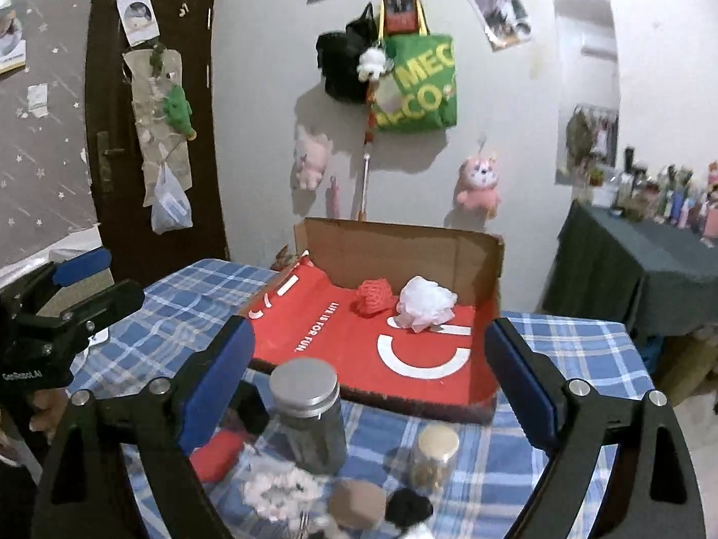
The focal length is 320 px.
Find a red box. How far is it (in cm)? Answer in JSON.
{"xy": [420, 368], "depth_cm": 39.7}
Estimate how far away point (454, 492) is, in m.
0.219
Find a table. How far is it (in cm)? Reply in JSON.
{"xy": [510, 458], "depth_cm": 24.6}
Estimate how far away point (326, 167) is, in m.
1.432
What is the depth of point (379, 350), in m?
0.431
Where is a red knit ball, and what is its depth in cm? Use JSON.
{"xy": [372, 296], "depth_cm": 49.0}
